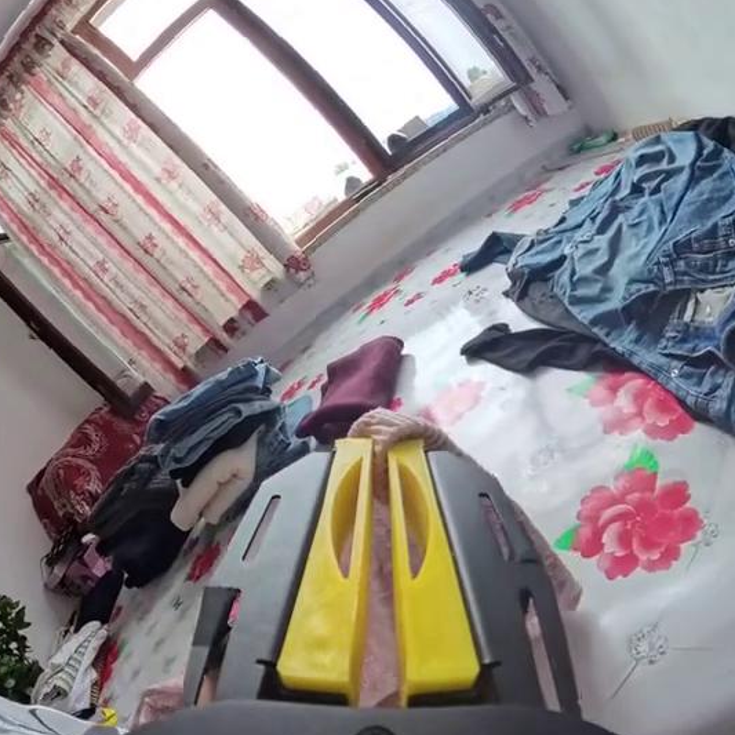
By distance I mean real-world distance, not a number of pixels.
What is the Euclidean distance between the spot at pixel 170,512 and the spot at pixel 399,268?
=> ~149 centimeters.
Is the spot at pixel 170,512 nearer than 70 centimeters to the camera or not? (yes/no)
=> No.
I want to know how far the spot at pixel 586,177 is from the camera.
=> ~128 centimeters.
